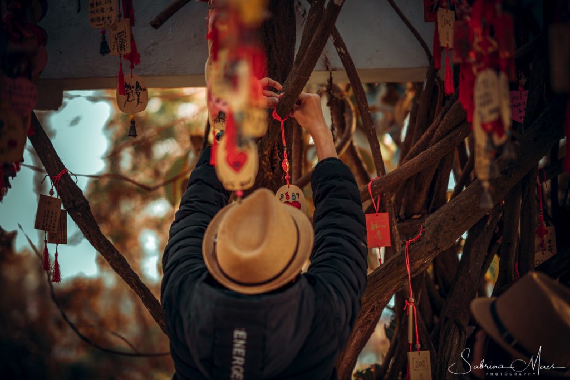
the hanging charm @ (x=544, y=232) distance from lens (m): 2.55
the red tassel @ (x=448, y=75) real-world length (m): 0.13
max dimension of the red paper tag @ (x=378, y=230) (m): 0.10
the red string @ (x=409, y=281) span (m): 0.33
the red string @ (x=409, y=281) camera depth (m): 2.17
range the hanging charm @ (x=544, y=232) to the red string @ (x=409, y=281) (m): 0.63
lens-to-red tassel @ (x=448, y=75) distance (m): 2.16
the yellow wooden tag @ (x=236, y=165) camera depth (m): 1.58
